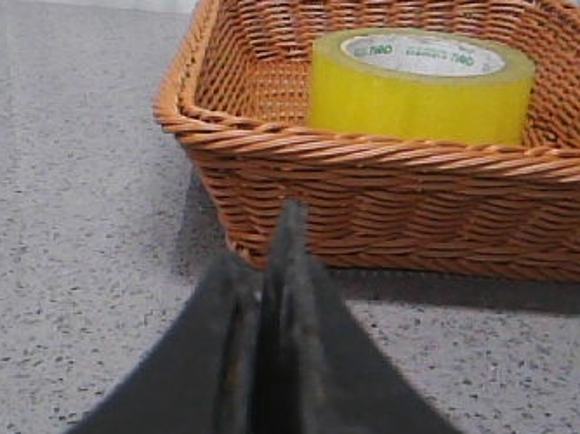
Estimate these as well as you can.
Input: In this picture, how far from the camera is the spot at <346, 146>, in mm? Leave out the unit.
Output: 291
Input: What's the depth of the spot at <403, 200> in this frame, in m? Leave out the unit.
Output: 0.313
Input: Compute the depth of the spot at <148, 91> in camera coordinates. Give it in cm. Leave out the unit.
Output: 55.0
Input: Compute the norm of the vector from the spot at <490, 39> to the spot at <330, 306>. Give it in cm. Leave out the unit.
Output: 53.4
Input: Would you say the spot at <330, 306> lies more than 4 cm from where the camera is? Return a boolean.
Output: True
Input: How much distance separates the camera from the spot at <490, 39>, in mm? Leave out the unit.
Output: 598
